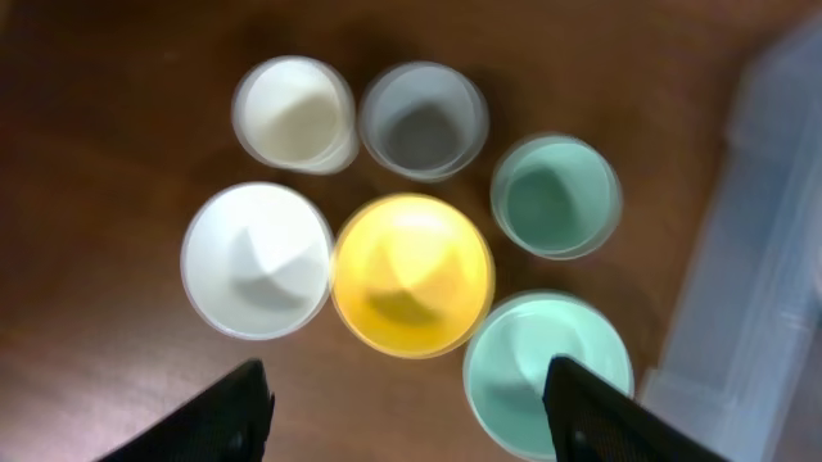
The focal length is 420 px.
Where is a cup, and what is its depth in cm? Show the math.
Position in the image: (254, 257)
Edge pixels: (256, 182), (256, 339)
Size in pixels = 339 − 182 = 157 px
Real size ≈ 12.5 cm
Depth = focal length × real size / size in pixels = 420 × 12.5 / 157 = 33.4 cm
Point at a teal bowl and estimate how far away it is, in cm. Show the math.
Position in the image: (543, 325)
Edge pixels: (480, 422), (604, 317)
Size in pixels = √((604 − 480)² + (422 − 317)²) = 162 px
Real size ≈ 12.4 cm
Depth = focal length × real size / size in pixels = 420 × 12.4 / 162 = 32.1 cm
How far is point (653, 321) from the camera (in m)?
0.349
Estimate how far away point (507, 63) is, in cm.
36.7
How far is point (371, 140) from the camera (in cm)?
29.0
